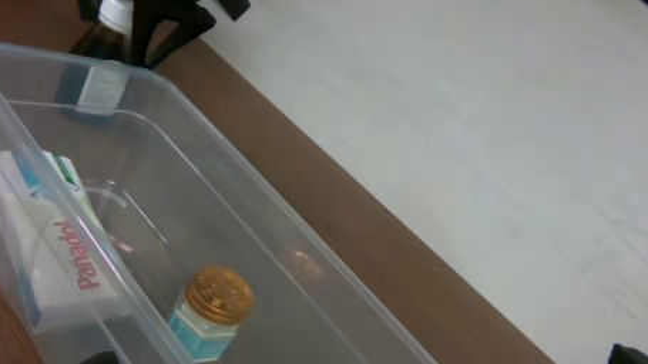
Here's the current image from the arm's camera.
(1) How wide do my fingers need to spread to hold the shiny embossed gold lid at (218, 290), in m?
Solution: 0.04 m
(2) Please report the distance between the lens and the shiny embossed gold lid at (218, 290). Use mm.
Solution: 278 mm
